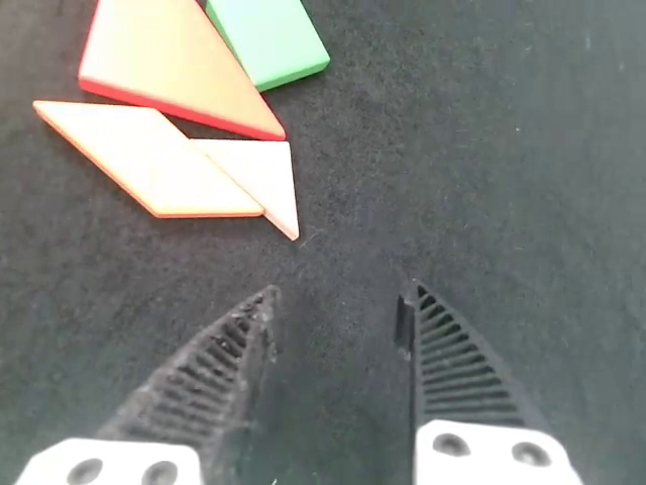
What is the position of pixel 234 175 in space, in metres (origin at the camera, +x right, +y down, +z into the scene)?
(-0.027, -0.020, 0.151)

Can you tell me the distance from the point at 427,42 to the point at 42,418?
194 millimetres

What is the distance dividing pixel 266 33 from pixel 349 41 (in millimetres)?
37

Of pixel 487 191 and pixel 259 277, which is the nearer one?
pixel 259 277

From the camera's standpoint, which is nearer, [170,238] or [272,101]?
[170,238]

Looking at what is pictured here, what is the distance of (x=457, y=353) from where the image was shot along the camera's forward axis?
0.334 feet

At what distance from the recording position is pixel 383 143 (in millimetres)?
180

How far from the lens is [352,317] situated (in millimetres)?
162

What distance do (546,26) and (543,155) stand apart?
0.069m

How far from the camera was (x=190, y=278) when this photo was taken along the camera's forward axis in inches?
5.69

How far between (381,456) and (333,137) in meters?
0.114

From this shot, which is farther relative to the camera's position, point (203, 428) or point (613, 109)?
point (613, 109)

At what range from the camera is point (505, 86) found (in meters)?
0.209

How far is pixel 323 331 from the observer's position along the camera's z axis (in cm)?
15.8

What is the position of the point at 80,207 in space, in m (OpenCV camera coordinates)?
(-0.070, -0.008, 0.137)

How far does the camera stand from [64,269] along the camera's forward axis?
132mm

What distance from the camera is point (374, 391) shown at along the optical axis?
0.527ft

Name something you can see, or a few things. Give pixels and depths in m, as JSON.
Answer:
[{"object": "orange parallelogram", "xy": [146, 158], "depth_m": 0.140}, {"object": "white triangle", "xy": [256, 177], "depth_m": 0.153}]
